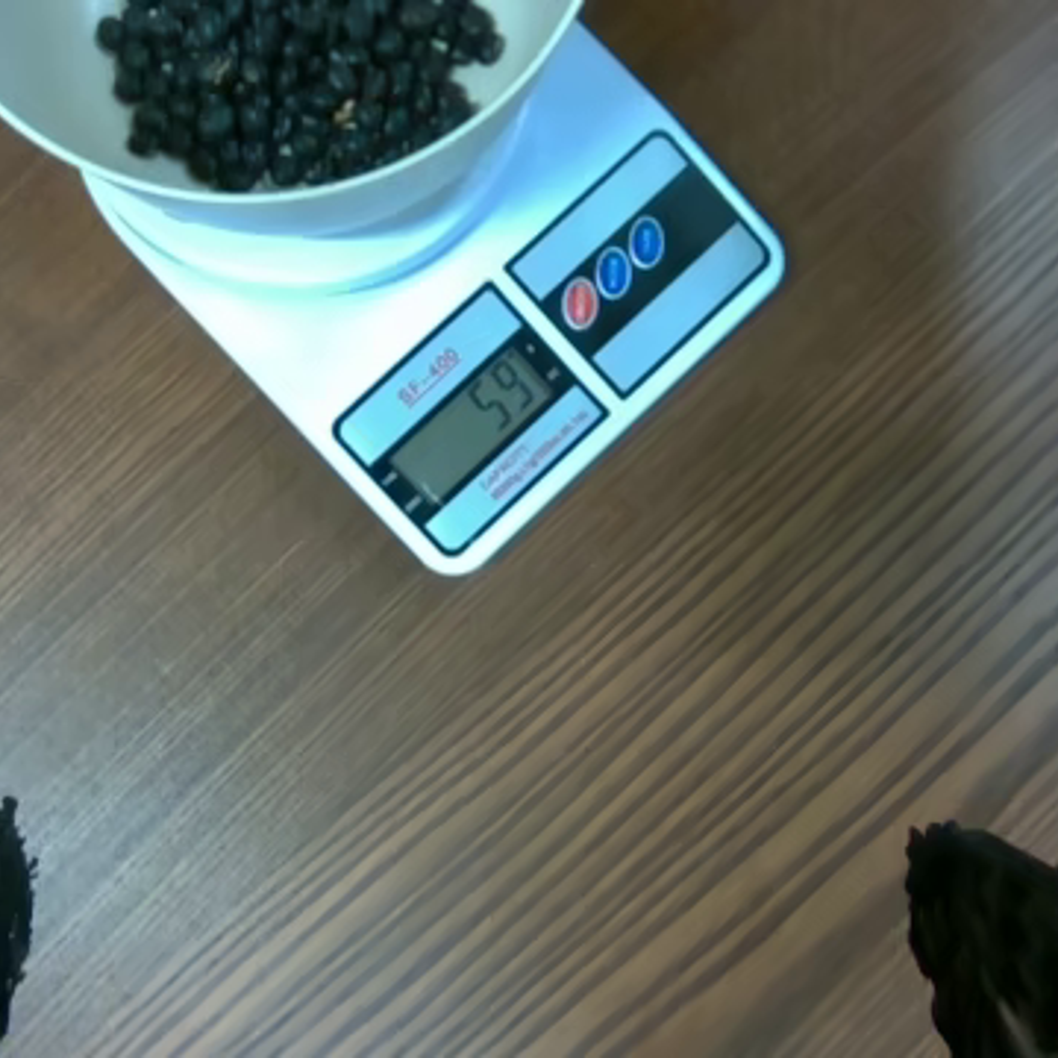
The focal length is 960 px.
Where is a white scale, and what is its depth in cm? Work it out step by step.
Location: (462, 339)
Edge pixels: (266, 392), (620, 65)
Size in pixels = √((620 - 266)² + (392 - 65)²) = 482 px
Physical size ≈ 15.0 cm
Depth = focal length × physical size / size in pixels = 960 × 15.0 / 482 = 29.9 cm
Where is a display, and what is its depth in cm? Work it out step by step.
Location: (501, 401)
Edge pixels: (412, 480), (534, 370)
Size in pixels = √((534 - 412)² + (480 - 370)²) = 164 px
Physical size ≈ 5.1 cm
Depth = focal length × physical size / size in pixels = 960 × 5.1 / 164 = 29.9 cm
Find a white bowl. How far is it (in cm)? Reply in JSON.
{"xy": [24, 54], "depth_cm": 24.5}
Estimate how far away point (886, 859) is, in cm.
30.6
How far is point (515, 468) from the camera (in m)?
0.294
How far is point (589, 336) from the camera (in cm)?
29.6
